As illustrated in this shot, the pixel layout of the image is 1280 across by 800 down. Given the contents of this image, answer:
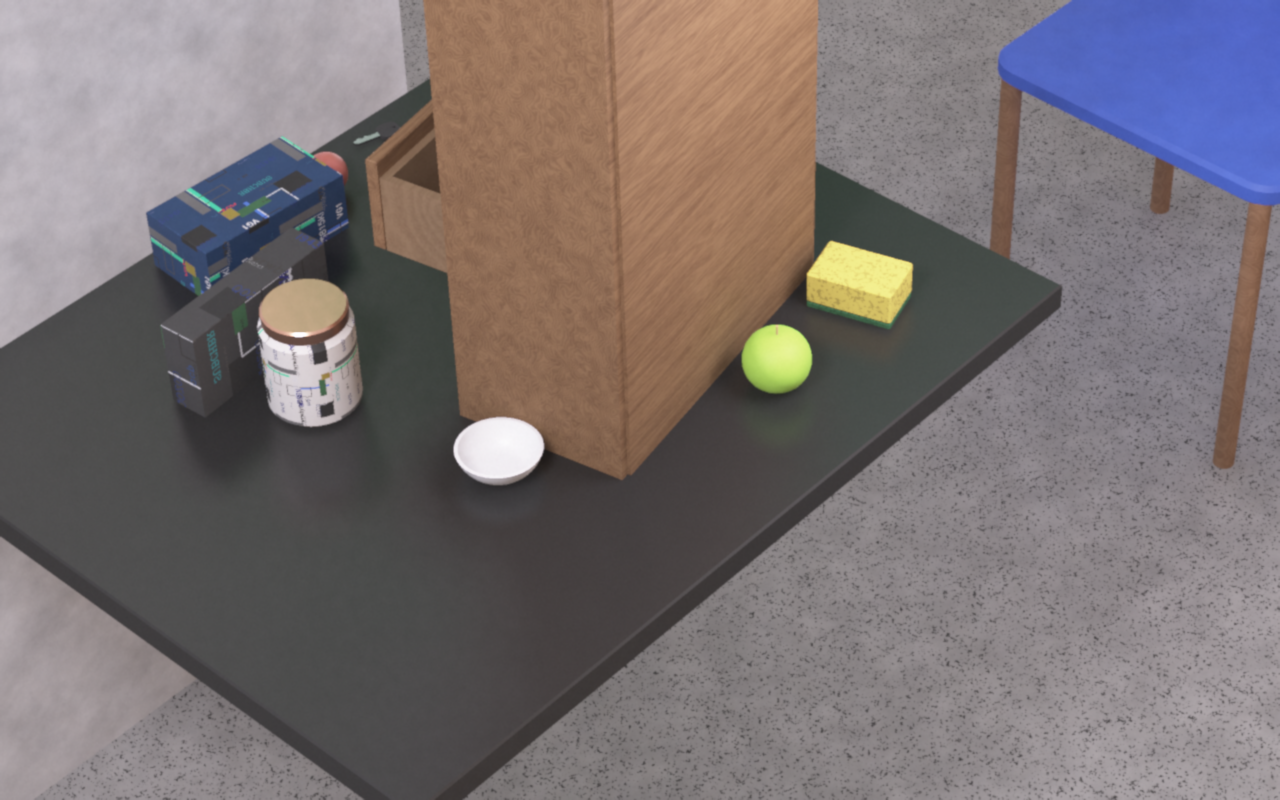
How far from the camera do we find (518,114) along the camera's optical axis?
7.826ft

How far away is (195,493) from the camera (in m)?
2.595

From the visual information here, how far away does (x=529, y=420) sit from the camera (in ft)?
8.577

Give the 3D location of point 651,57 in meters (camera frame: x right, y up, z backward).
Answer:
(0.009, 0.274, -2.356)

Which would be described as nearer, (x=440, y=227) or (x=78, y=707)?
(x=440, y=227)

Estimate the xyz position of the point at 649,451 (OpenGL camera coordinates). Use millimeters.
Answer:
(8, -46, -2615)

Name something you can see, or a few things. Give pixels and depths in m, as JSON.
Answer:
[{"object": "box", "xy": [229, 323], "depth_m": 2.642}, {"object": "key", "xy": [380, 133], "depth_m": 2.982}]

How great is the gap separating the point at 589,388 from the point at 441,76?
12.29 inches

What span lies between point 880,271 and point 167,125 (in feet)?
2.738

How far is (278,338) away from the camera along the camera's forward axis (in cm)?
259.1

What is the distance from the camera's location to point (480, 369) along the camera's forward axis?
2609 millimetres

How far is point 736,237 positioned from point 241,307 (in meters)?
0.450

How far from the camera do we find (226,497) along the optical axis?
259.0 cm

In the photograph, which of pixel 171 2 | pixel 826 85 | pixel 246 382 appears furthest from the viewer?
pixel 826 85

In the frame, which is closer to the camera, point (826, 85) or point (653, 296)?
point (653, 296)

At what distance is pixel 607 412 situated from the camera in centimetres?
254.9

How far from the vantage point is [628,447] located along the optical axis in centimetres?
257.7

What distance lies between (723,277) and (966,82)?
192.9 centimetres
